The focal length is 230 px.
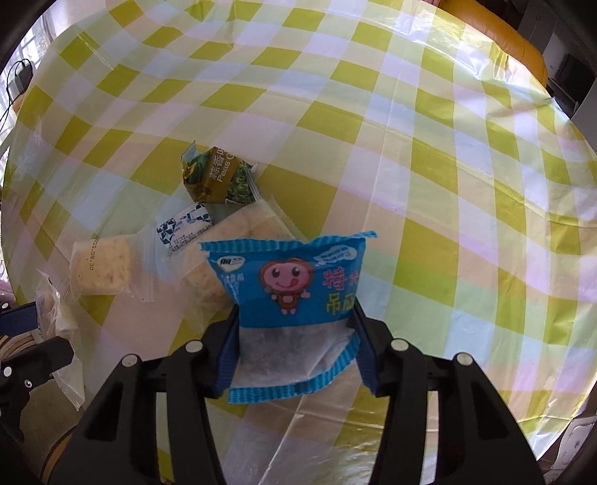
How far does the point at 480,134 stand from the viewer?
204mm

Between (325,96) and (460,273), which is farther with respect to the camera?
(325,96)

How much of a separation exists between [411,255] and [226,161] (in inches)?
5.43

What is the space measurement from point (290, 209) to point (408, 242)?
88mm

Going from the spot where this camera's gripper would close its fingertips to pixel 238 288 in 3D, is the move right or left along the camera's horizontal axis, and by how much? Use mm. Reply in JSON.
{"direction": "left", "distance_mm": 25}

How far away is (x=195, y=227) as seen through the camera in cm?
12.9

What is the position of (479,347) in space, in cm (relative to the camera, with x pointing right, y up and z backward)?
(14.1, -7.9, -12.4)

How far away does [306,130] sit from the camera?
0.19m

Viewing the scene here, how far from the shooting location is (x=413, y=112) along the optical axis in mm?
218

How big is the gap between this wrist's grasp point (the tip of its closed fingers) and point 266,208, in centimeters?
6.1

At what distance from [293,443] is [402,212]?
176 mm

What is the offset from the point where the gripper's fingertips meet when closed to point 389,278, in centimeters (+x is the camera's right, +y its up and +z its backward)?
(5.9, 1.5, -1.2)

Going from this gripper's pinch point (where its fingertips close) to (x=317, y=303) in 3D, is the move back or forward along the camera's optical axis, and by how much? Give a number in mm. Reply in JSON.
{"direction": "back", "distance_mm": 41}

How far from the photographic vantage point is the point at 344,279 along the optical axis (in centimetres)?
9.4

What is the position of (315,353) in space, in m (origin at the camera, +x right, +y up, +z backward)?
(0.007, -0.043, -0.085)

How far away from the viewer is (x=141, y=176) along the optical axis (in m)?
0.16

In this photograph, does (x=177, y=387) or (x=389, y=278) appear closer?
(x=177, y=387)

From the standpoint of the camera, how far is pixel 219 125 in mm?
187

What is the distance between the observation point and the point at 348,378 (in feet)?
0.38

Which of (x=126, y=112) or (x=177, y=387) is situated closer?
(x=177, y=387)

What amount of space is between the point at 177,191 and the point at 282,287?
0.12m

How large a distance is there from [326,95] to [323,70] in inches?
2.35

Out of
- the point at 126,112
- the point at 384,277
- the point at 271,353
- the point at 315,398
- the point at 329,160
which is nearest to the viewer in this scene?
the point at 271,353

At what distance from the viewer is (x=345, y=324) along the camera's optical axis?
0.09 meters

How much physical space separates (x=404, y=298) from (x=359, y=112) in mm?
190

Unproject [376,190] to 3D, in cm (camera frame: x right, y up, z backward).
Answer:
(6.1, 4.3, -16.9)

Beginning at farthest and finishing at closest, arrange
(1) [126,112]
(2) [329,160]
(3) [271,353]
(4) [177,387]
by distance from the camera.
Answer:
(1) [126,112], (2) [329,160], (3) [271,353], (4) [177,387]
